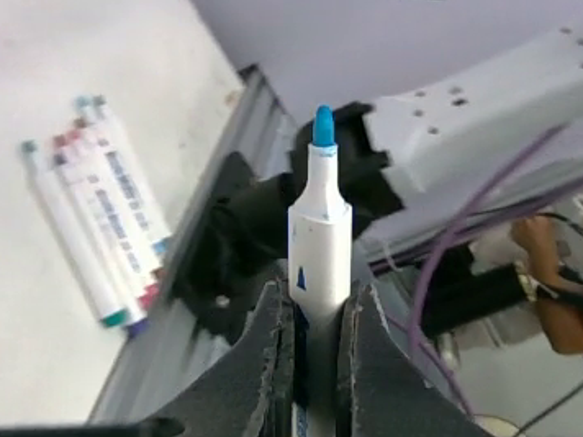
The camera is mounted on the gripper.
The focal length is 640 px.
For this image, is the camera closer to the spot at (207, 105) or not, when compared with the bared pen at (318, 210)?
No.
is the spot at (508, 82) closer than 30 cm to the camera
No.
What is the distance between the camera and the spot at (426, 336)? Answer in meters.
~0.974 m.
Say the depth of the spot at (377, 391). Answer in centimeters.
~8.3 cm.
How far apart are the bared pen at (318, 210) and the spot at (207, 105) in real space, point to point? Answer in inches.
~20.1 in.
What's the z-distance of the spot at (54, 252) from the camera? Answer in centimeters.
~36.1 cm.
